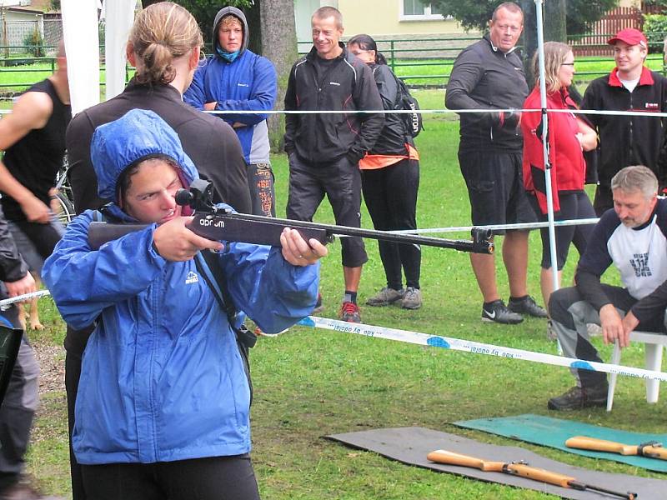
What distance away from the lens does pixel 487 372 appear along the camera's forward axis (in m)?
11.6

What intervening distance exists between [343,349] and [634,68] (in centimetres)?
281

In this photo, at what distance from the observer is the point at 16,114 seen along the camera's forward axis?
8653 millimetres

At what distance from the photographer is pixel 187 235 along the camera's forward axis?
4466 millimetres

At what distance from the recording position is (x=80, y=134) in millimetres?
6046

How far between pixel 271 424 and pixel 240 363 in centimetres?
504

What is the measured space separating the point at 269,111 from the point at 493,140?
7.13 feet

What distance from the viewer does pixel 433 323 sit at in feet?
43.1

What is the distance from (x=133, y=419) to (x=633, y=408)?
627 cm

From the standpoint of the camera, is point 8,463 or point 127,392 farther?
point 8,463

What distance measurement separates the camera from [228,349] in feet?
16.0

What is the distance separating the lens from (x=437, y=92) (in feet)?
41.3

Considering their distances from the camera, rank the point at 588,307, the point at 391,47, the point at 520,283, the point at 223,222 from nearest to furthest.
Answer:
the point at 223,222 → the point at 588,307 → the point at 520,283 → the point at 391,47

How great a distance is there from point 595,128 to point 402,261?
276 cm

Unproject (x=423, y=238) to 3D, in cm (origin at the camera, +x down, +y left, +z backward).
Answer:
(-3, -21, -429)

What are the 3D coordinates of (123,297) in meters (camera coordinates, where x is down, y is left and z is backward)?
(0.12, 0.53, -4.60)

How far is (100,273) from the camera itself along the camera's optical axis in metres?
4.60

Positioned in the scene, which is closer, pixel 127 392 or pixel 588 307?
pixel 127 392

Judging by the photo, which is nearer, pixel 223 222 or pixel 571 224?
pixel 223 222

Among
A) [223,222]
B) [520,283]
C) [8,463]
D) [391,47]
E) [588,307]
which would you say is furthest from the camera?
[391,47]

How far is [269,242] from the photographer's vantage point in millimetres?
4466

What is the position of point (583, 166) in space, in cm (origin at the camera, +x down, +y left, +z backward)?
(-56, -168, -1224)

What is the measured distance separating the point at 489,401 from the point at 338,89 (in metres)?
3.50
